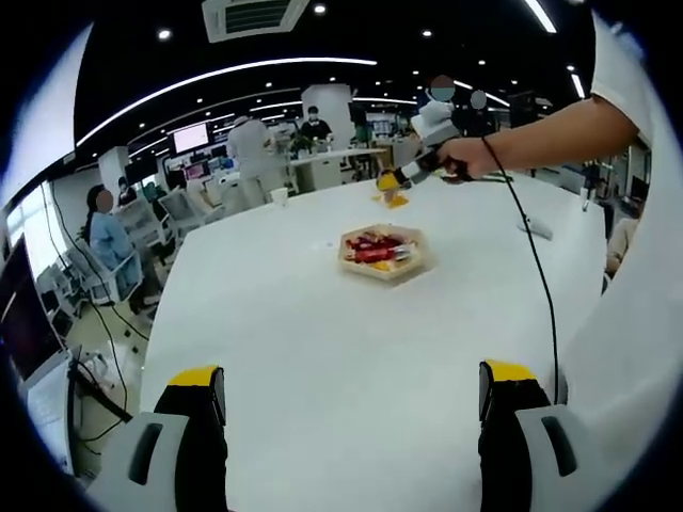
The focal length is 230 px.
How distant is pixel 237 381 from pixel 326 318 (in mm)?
176

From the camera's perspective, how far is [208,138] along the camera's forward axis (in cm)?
209.7

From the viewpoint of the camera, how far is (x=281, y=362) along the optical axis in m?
0.293

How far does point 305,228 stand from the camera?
69.4 cm

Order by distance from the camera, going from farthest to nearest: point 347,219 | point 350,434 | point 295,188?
point 295,188
point 347,219
point 350,434

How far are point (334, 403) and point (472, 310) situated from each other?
10.28 inches

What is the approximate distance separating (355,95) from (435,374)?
6383mm

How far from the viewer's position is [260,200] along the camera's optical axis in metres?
2.283

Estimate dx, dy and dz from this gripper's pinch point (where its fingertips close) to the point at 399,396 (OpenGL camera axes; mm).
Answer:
(65, -112, -110)

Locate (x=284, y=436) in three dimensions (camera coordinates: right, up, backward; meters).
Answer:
(-0.073, -0.202, -0.197)

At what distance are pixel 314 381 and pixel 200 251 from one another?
64.2cm

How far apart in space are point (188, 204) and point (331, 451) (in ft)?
7.371

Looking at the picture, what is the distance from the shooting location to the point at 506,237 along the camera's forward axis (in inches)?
20.78

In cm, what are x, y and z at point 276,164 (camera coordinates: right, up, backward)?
(-73.3, 100.8, -211.2)

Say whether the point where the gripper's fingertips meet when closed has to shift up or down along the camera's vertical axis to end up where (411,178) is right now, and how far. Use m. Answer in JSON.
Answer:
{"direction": "up", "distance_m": 0.196}

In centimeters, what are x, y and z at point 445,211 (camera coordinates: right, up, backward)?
(33.4, 17.2, -70.9)

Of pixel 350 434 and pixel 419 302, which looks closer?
pixel 350 434

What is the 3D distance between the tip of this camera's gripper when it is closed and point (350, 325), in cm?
22.6

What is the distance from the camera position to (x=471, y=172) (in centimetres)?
31.0

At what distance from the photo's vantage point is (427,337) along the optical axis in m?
0.304

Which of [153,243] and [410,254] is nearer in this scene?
[410,254]

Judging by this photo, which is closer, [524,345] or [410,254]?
[524,345]

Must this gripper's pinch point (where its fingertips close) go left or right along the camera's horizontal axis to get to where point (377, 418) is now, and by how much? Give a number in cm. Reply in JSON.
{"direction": "right", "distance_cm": 3.6}

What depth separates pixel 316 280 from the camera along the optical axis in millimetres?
458

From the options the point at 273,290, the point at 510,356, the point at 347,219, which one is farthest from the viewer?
the point at 347,219

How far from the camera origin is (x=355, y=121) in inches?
132.56
